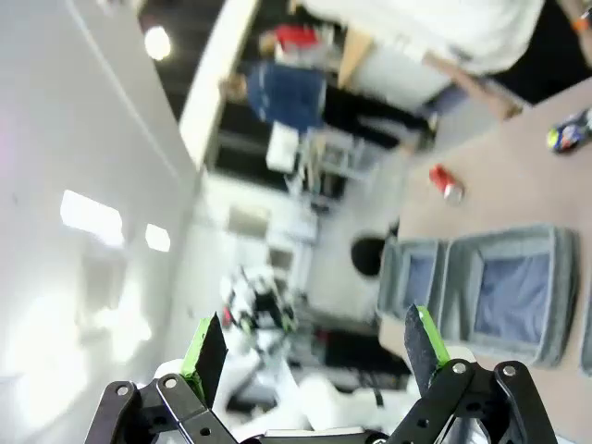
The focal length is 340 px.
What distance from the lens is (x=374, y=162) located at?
162.37 inches

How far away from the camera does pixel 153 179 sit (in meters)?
3.74

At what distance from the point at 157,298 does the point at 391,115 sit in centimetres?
409.7

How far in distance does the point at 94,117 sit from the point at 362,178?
3.26 meters

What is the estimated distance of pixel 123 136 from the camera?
2.65m

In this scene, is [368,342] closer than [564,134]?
No

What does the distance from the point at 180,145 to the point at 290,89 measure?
2780mm

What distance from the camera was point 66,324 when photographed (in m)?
2.10

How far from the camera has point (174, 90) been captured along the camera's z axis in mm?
5126

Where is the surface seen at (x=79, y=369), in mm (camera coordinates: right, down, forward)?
(-1835, 1192, 2322)

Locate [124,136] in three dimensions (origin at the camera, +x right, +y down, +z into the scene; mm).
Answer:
(-1493, -819, 2667)

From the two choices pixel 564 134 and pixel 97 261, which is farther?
pixel 97 261

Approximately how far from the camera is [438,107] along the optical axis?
2.75 meters

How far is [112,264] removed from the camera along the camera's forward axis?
2926 millimetres

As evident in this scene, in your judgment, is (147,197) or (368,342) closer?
(368,342)

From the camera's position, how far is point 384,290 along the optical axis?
1.01m

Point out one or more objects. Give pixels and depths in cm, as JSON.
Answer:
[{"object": "baskets", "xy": [504, 242], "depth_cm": 58.4}, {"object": "red can", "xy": [446, 181], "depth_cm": 82.5}]

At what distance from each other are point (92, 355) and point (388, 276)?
2840mm
